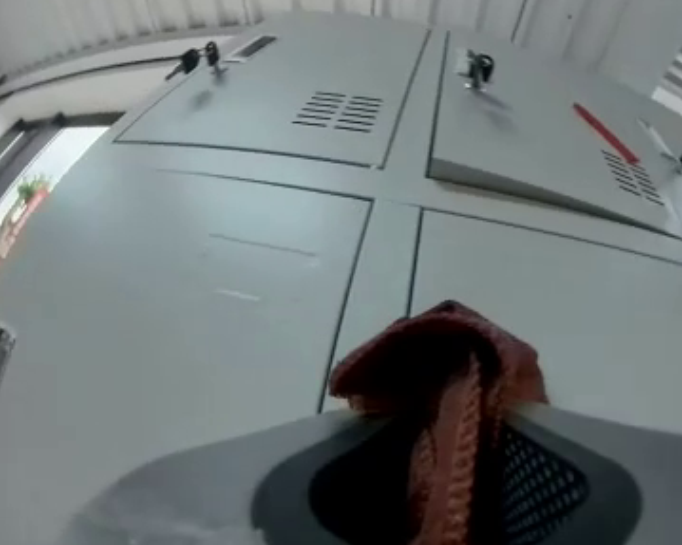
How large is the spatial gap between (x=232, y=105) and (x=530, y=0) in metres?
1.467

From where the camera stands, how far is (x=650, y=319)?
4.37 inches

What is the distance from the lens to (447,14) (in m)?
0.963

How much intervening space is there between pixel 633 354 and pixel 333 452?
0.166 m

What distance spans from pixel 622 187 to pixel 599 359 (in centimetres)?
17.1

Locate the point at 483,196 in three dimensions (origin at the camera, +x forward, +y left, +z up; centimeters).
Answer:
(16.7, -9.2, 5.1)

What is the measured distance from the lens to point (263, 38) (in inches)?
12.98

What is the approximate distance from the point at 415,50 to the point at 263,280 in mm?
344

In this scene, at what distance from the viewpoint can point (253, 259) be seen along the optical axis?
15.5 centimetres

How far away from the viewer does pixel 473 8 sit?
2.934 ft

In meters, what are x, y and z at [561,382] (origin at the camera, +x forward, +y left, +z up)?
(0.107, -0.102, -0.057)

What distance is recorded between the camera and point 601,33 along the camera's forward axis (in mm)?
688

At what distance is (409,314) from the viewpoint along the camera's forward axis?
133mm

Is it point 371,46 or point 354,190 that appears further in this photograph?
point 371,46

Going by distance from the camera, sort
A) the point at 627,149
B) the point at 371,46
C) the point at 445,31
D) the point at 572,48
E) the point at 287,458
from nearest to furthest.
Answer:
the point at 287,458
the point at 627,149
the point at 371,46
the point at 445,31
the point at 572,48

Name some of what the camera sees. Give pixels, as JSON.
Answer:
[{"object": "cloth", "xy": [449, 384]}]

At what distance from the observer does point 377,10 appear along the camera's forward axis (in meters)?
1.056

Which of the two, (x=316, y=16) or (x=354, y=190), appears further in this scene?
(x=316, y=16)
